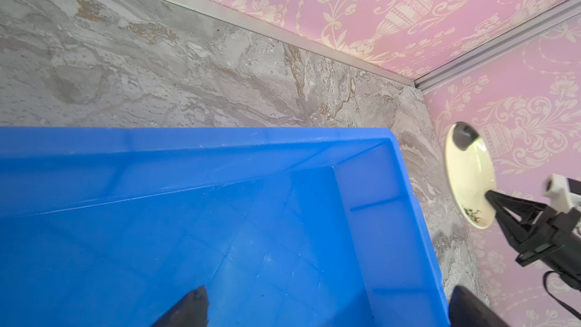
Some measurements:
How far past the fingertips, in the pointing direction, is the blue plastic bin at pixel (104,219)? Give it in millimetres. Answer: Approx. 70 millimetres.
sideways move needed to align with the blue plastic bin at pixel (104,219)? Give it in millimetres. Answer: Left: 145 millimetres.
